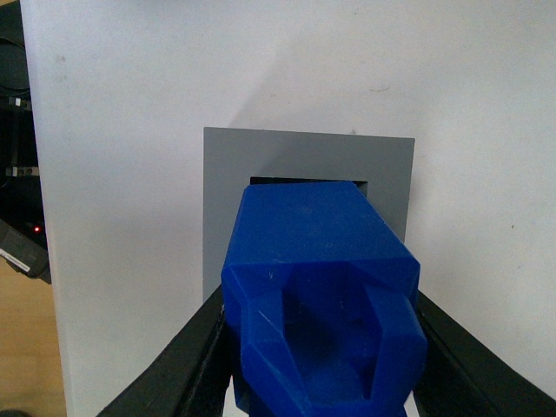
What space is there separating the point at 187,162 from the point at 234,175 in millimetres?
90

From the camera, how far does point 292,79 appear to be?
0.728 feet

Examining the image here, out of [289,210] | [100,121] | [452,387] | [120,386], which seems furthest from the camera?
[120,386]

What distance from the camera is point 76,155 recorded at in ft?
0.712

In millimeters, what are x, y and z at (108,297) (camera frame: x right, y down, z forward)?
(-113, 57, 229)

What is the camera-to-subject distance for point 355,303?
0.077 metres

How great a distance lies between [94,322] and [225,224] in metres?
0.148

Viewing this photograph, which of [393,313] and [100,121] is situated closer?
[393,313]

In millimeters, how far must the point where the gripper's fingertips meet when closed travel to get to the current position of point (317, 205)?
28

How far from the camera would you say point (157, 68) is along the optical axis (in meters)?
0.214

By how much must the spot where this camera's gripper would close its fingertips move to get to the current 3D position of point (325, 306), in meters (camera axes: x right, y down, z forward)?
(0.003, -0.002, -0.023)

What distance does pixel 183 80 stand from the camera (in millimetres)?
217

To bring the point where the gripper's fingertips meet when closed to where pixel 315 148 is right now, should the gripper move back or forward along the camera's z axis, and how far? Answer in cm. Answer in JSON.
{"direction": "forward", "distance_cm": 4.4}

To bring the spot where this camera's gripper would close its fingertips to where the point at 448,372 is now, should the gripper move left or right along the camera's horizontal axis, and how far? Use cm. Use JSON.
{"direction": "right", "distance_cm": 2.6}

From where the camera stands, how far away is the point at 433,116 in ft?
0.767

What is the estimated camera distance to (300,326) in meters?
0.078

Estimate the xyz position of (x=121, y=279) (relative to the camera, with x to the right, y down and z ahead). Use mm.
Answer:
(-104, 44, 228)

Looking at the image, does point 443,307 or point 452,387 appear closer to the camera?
point 452,387

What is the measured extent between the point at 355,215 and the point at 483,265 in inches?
7.87

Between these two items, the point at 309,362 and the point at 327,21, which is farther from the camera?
the point at 327,21

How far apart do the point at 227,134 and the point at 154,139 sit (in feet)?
0.322

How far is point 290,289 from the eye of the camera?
0.249 feet

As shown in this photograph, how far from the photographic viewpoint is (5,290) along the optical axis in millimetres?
1072

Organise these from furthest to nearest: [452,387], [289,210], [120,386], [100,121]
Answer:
[120,386], [100,121], [289,210], [452,387]

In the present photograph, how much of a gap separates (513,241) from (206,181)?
0.761ft

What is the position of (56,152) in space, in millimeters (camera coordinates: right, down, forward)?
(-140, -38, 216)

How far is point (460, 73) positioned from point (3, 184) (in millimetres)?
910
